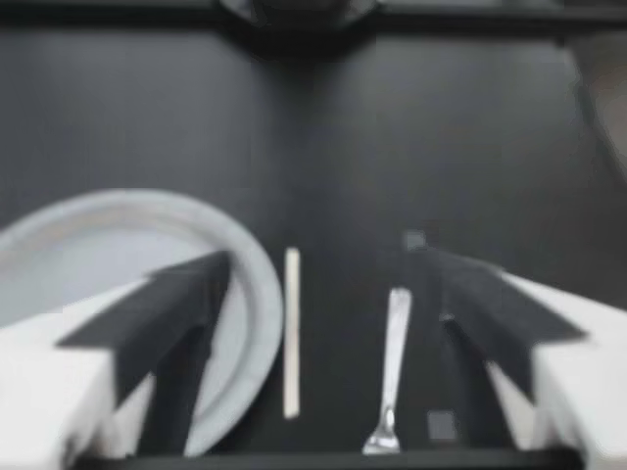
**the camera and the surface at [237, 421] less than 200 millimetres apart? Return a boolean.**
false

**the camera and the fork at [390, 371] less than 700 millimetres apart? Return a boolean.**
true

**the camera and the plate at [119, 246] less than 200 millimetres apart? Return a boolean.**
false

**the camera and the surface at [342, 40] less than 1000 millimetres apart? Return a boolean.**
true

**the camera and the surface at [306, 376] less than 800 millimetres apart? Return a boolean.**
true

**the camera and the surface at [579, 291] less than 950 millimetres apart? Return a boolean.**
true

